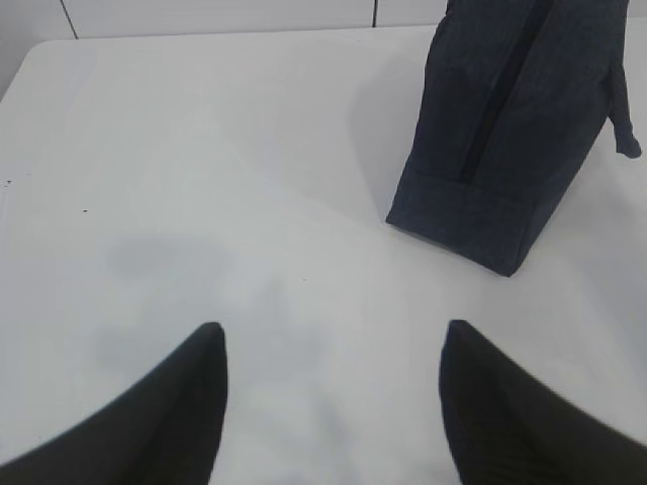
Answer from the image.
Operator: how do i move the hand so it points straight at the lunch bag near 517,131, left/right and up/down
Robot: Right by 0.12 m, up by 0.01 m.
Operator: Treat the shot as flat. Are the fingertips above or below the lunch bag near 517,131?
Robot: Below.
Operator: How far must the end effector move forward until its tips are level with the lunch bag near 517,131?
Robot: 0.23 m.
